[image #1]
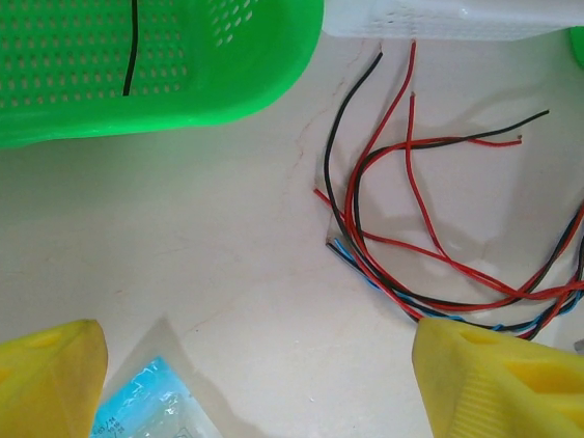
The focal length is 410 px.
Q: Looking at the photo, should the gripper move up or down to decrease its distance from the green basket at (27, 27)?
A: Up
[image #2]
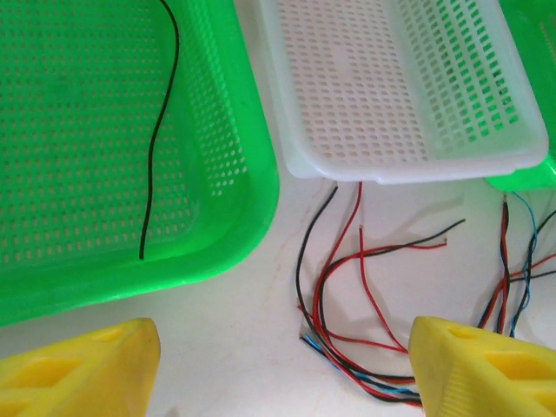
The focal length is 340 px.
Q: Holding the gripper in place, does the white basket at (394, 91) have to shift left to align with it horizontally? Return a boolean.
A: True
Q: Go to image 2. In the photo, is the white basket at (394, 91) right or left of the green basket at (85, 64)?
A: Right
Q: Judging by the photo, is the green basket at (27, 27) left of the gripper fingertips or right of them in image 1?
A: Left
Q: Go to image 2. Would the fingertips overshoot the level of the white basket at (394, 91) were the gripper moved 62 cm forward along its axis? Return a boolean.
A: True
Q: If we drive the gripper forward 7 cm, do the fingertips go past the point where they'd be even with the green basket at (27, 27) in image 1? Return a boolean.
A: False
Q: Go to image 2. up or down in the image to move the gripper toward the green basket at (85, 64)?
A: Up
